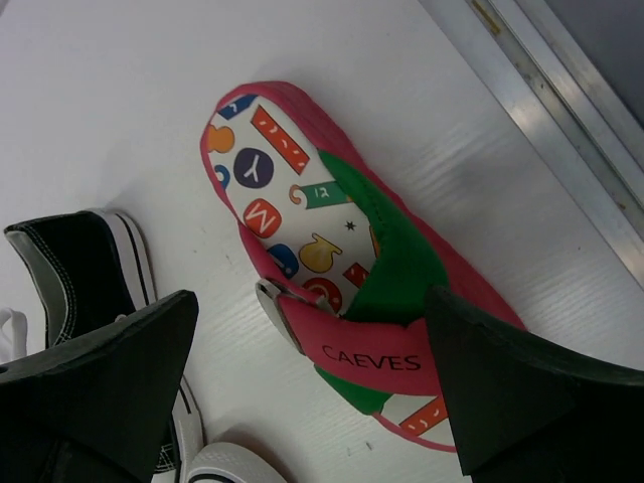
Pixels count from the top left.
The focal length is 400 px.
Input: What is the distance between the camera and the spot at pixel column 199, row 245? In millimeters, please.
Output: 308 mm.
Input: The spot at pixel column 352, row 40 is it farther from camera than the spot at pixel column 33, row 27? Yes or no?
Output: No.
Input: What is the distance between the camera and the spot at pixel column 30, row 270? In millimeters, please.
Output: 267 mm.
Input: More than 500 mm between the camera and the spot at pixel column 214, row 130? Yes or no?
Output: No.
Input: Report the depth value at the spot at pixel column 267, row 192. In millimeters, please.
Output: 237 mm.
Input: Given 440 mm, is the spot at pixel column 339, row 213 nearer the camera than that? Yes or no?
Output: Yes.
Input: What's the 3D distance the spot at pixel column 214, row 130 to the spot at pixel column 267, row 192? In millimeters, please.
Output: 51 mm.
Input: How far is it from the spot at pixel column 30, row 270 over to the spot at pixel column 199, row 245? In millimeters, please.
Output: 112 mm.
